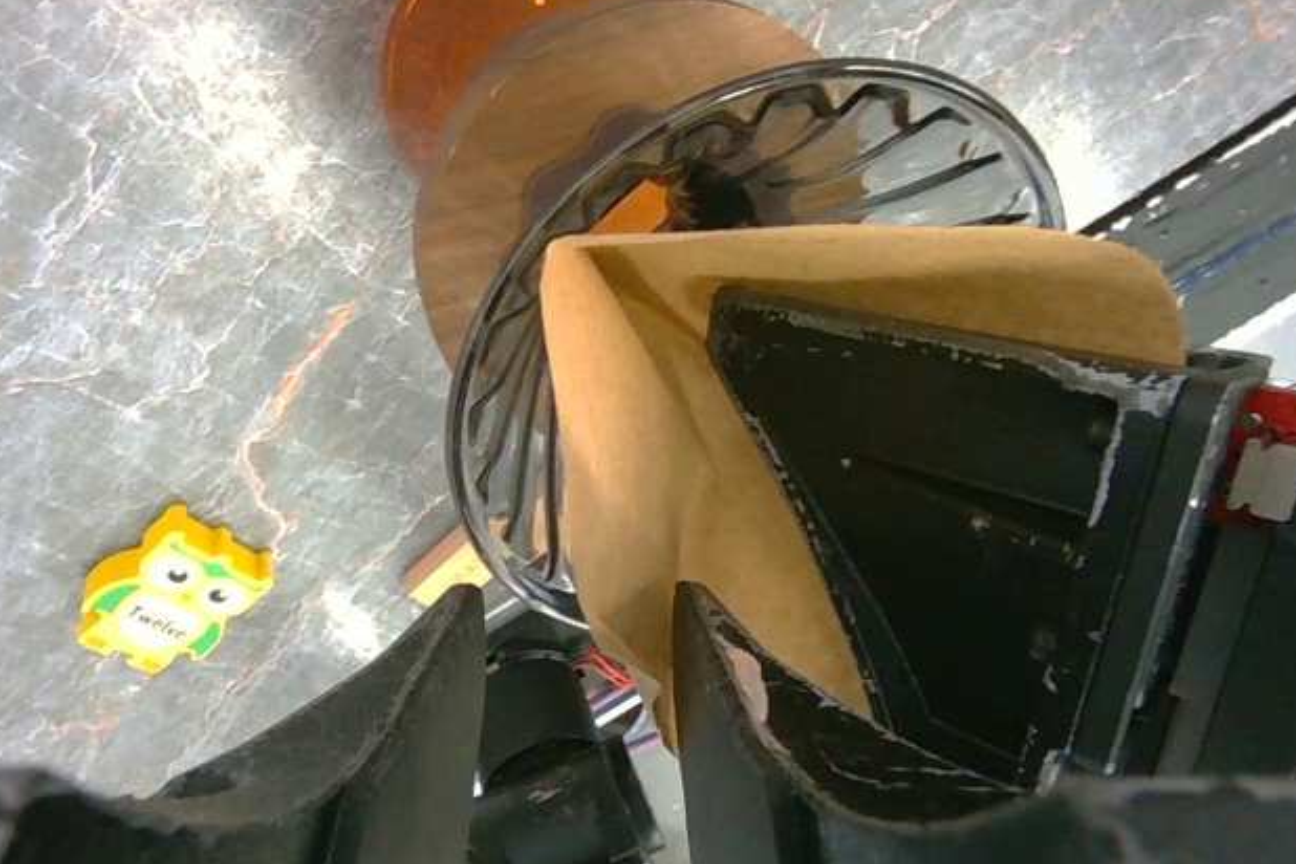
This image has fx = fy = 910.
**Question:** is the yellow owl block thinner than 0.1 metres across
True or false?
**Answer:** True.

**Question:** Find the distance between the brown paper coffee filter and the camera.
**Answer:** It's about 0.146 metres away.

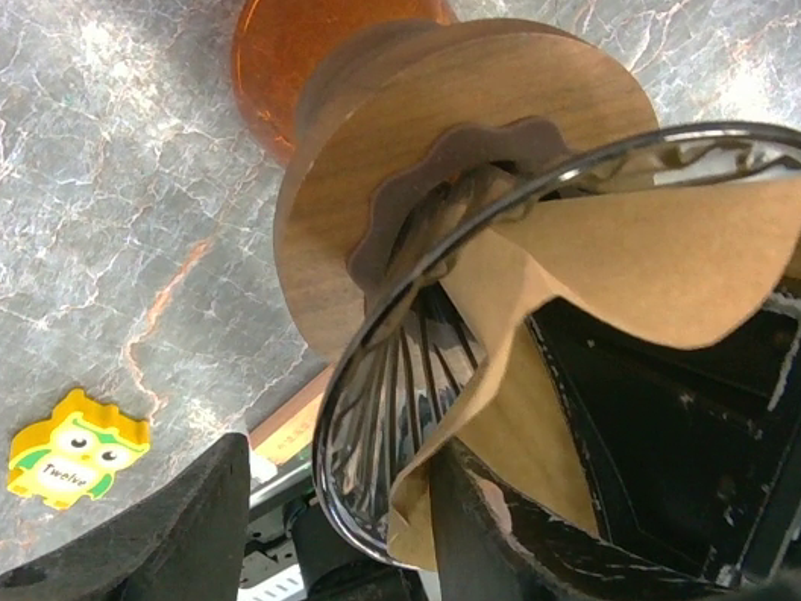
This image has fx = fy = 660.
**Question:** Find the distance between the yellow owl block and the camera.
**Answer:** It's about 0.345 metres away.

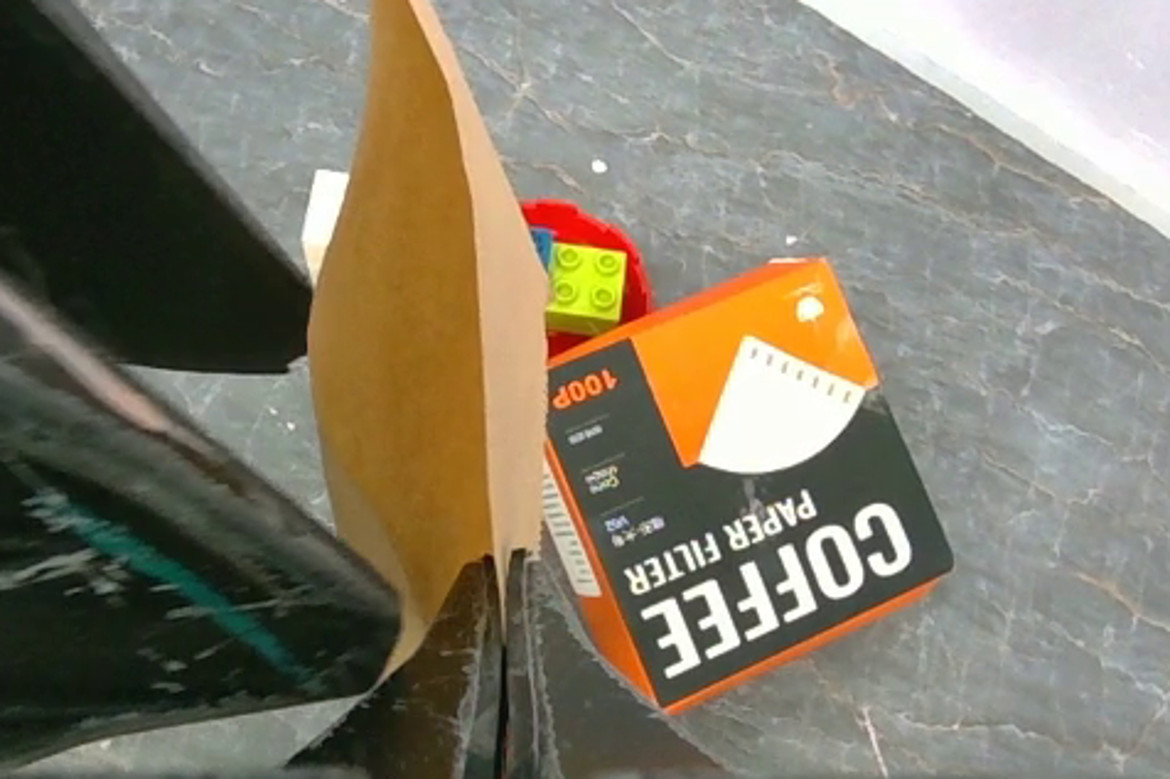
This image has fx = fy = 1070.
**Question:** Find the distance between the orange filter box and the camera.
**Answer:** It's about 0.395 metres away.

